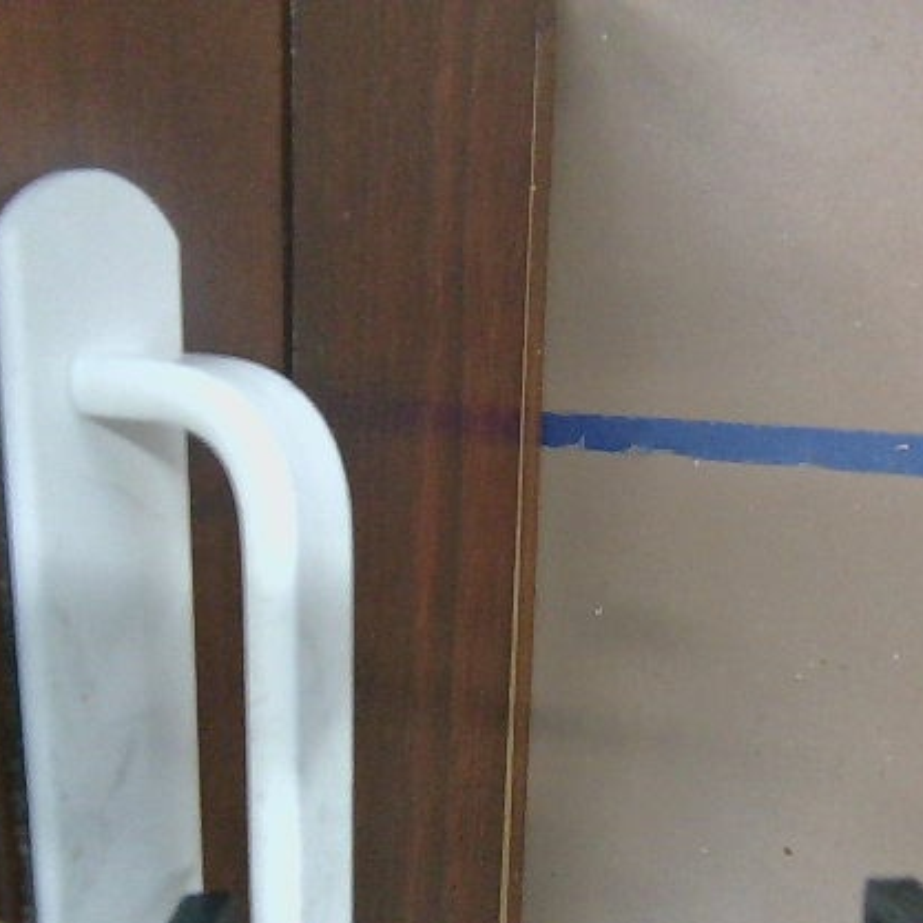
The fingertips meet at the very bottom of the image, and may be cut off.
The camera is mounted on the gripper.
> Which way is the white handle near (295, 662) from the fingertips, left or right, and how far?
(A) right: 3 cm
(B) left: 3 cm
(B) left: 3 cm
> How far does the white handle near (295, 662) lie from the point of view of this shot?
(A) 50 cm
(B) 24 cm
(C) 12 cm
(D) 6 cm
(C) 12 cm
